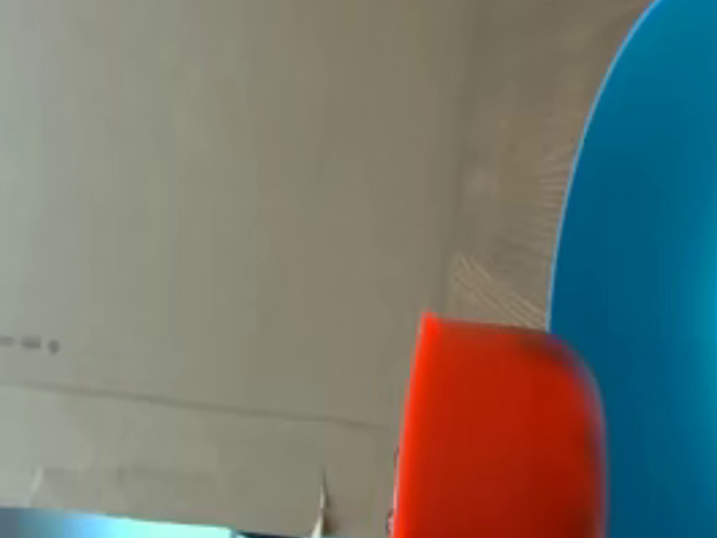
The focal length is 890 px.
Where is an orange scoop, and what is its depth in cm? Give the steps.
Pixel: (498, 504)
Edge pixels: (395, 509), (603, 530)
Apparent size = √((603 − 395)² + (530 − 509)²) = 209 px
True size ≈ 2.8 cm
Depth = focal length × true size ÷ apparent size = 890 × 2.8 ÷ 209 = 11.9 cm
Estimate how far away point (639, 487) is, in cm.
27.8
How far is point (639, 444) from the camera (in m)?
0.294
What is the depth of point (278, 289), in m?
1.051
